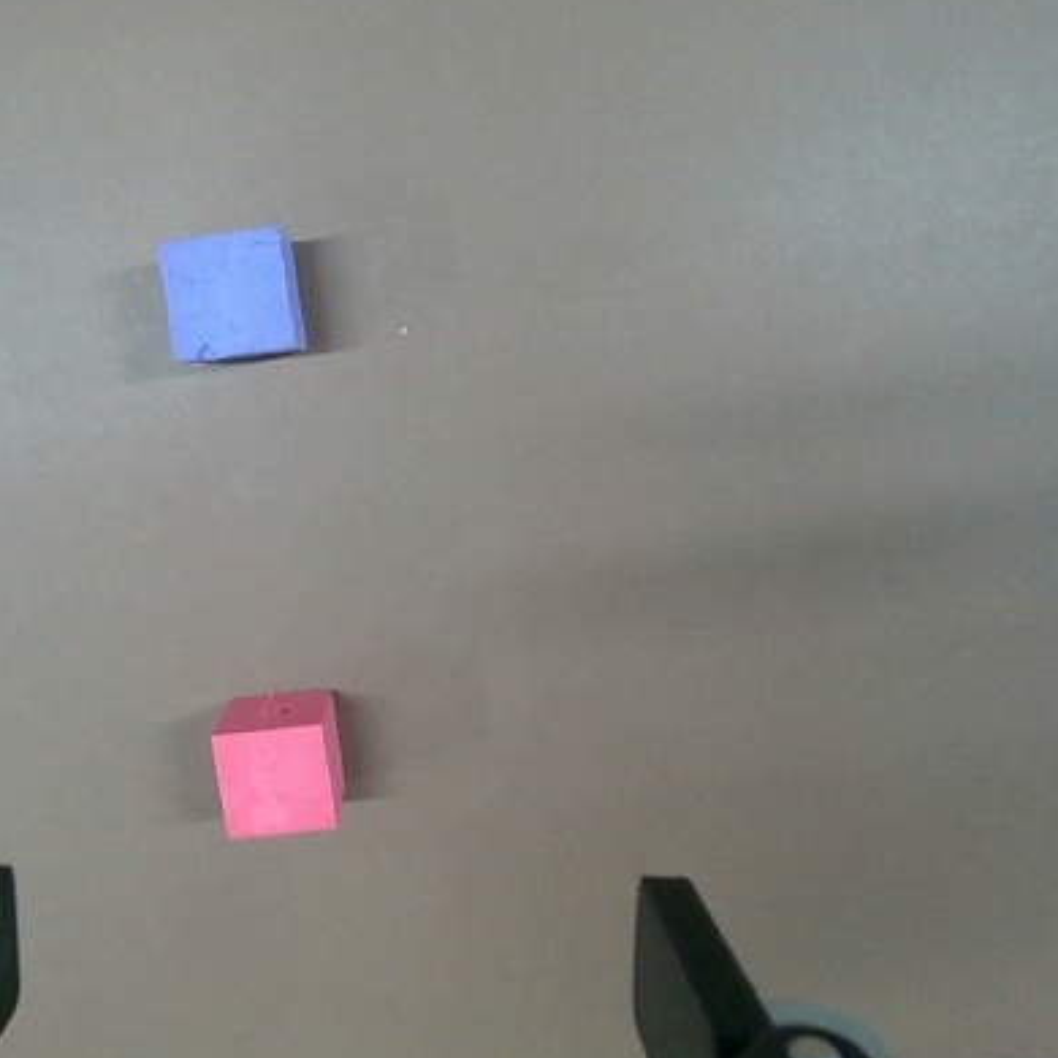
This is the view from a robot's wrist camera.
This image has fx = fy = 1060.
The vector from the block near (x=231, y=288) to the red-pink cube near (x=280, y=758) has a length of 10 inches.
